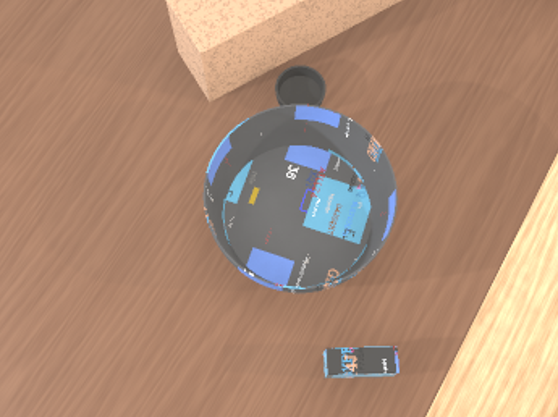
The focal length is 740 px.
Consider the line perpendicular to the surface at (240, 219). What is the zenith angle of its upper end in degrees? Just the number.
0

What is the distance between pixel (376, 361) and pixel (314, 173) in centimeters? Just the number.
16

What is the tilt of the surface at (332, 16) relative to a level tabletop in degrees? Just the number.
90

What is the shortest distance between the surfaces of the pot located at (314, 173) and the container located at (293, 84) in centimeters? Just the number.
2

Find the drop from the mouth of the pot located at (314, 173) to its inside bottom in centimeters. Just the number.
6

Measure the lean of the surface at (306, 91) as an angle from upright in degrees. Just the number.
90

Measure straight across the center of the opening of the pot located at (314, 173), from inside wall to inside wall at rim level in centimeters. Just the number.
14

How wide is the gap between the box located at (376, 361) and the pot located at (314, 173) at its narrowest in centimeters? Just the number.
4

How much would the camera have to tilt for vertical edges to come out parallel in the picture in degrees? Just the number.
73

